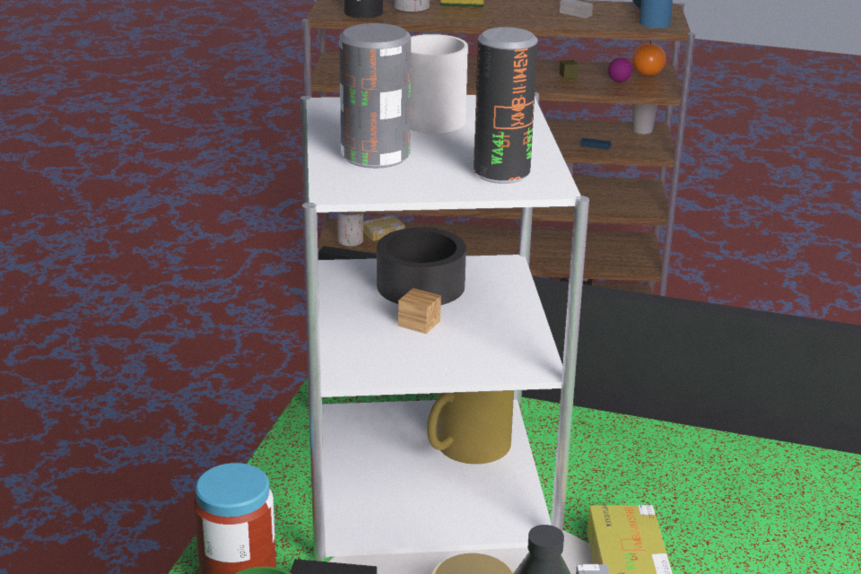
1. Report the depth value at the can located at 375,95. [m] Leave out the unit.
1.21
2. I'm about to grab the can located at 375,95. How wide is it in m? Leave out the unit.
0.06
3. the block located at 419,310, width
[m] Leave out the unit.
0.04
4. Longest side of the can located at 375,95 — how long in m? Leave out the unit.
0.13
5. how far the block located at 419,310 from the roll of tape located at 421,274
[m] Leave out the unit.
0.05
